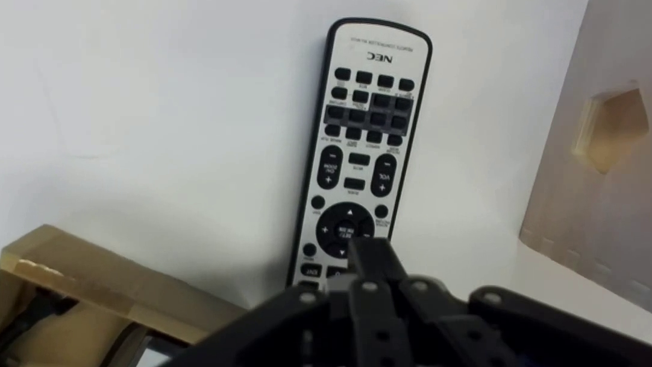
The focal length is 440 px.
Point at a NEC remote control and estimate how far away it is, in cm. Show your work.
Location: (378, 50)
Endpoints: (309, 148), (406, 164)
Span in the image = sqrt((406 - 309)^2 + (164 - 148)^2) = 98 px
Physical span ≈ 4.9 cm
Depth = focal length * physical span / span in the image = 440 * 4.9 / 98 = 22.0 cm
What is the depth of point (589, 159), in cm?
21.9
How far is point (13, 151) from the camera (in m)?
0.219
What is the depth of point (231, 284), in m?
0.245
